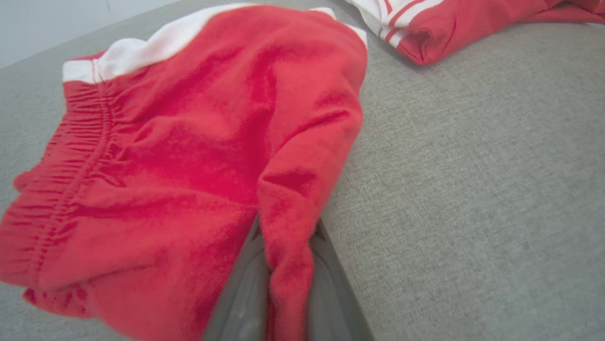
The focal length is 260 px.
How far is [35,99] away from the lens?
221mm

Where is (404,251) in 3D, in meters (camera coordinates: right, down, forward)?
(0.046, 0.036, 0.112)

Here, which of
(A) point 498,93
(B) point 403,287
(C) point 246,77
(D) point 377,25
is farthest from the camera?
(D) point 377,25

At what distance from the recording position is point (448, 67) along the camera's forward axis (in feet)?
0.577

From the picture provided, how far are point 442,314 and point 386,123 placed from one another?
10.2 centimetres

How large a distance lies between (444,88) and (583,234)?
0.104m

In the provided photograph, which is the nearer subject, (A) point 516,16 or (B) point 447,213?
(B) point 447,213

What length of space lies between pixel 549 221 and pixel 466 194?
0.125ft

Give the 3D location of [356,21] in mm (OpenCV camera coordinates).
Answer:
(44, -119, 217)

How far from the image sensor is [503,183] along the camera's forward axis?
0.125 metres

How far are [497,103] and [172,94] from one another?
0.606 ft

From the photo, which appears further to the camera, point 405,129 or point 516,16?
point 516,16

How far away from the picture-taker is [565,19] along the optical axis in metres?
0.206

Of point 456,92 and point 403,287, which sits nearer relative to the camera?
point 403,287

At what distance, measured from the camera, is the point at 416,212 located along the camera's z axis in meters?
0.121

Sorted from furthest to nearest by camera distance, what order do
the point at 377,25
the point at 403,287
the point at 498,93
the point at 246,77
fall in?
the point at 377,25
the point at 498,93
the point at 246,77
the point at 403,287

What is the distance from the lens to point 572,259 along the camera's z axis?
0.343 ft

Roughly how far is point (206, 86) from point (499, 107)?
6.52 inches

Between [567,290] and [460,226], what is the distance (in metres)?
0.048

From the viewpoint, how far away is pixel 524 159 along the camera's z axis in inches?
5.15

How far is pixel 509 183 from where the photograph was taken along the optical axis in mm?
125

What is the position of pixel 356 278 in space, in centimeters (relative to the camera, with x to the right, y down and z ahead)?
(2.3, 4.6, 10.7)

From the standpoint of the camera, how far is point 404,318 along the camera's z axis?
3.78 inches
